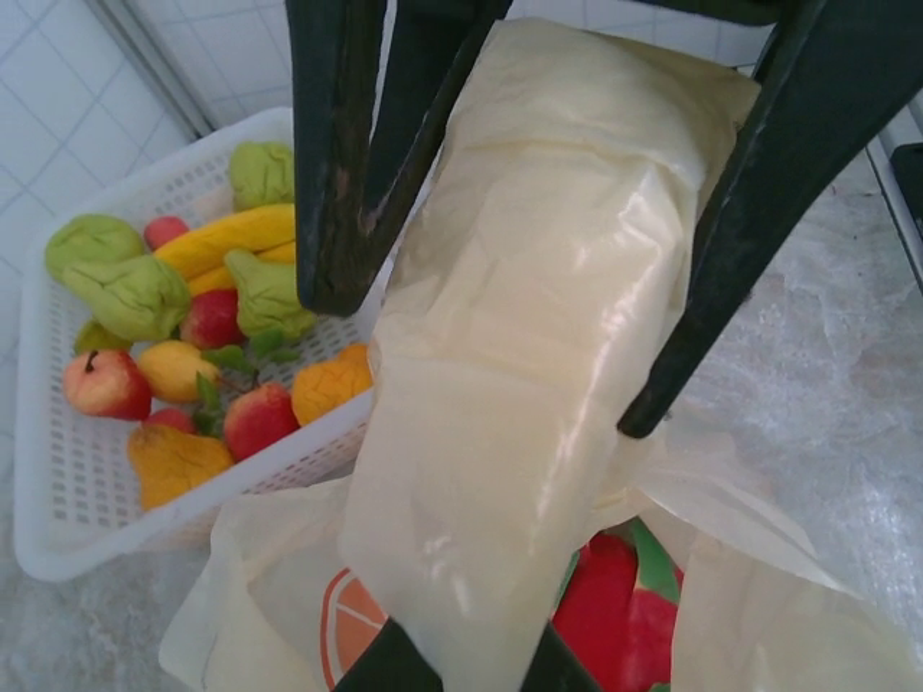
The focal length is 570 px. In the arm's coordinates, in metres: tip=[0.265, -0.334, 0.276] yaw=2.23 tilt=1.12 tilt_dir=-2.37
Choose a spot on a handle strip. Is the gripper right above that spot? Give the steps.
Handle strip: at (534, 333)
Going straight down, the gripper lands at: (467, 543)
Gap right in the picture ≈ 0.018 m
Gap up in the picture ≈ 0.012 m
Picture right, in the arm's axes = (cos(yaw), sin(yaw)) = (cos(2.23), sin(2.23)) = (-0.612, 0.790)
Picture up, in the arm's axes = (-sin(yaw), cos(yaw)) = (-0.790, -0.612)
Move = gap right × picture right + gap up × picture up = 0.018 × (-0.612, 0.790) + 0.012 × (-0.790, -0.612) = (-0.020, 0.007) m
New position = tip + move = (0.265, -0.334) + (-0.020, 0.007) = (0.245, -0.327) m
Length of the move = √((-0.020)² + 0.007²) = 0.021 m
Lined up (within 0.02 m)? 0.021 ≥ 0.02, so no
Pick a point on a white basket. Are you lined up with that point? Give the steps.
White basket: at (58, 490)
Going straight down, the gripper lands at: (467, 543)
Gap right in the picture ≈ -0.304 m
Gap up in the picture ≈ 0.105 m
Picture right, in the arm's axes = (cos(yaw), sin(yaw)) = (cos(2.23), sin(2.23)) = (-0.612, 0.790)
Picture up, in the arm's axes = (-sin(yaw), cos(yaw)) = (-0.790, -0.612)
Move = gap right × picture right + gap up × picture up = -0.304 × (-0.612, 0.790) + 0.105 × (-0.790, -0.612) = (0.103, -0.304) m
New position = tip + move = (0.265, -0.334) + (0.103, -0.304) = (0.368, -0.638) m
Length of the move = √(0.103² + (-0.304)²) = 0.321 m
Lined up (within 0.02 m)? 0.321 ≥ 0.02, so no
